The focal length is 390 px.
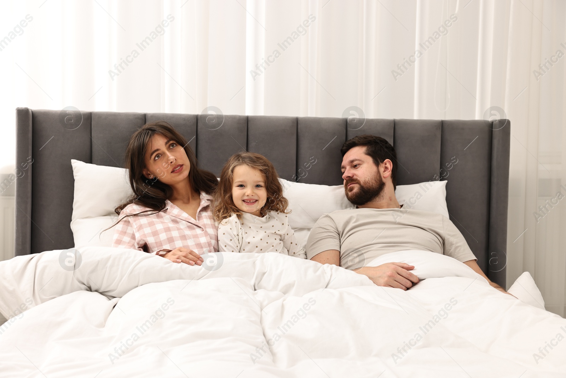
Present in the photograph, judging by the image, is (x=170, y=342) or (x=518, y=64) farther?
(x=518, y=64)

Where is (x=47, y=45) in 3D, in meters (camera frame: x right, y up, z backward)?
(-1.16, 0.71, -1.91)

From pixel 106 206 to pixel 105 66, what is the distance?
811 millimetres

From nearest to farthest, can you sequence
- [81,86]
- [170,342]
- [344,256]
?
[170,342] → [344,256] → [81,86]

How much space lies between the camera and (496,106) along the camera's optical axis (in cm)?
210

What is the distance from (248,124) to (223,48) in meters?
0.48

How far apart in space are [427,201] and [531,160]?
860mm

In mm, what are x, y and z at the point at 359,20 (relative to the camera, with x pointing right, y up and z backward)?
(396, 875, -2018)

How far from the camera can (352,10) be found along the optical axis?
202 cm

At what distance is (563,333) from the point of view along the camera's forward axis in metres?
0.81

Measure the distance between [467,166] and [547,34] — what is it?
94 cm

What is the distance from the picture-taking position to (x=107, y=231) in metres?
1.45

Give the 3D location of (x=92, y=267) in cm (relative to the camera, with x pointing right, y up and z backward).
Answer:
(-52, -21, -106)

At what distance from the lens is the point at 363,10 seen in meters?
2.02

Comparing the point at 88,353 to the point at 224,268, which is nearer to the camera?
the point at 88,353

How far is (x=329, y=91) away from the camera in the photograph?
80.8 inches

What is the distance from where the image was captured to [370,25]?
6.72ft

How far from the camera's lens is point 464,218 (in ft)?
5.98

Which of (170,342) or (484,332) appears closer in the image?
(170,342)

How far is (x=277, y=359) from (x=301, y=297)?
0.25 m

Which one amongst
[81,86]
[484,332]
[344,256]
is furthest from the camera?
[81,86]

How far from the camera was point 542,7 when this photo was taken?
205 cm

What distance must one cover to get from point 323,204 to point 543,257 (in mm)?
1368
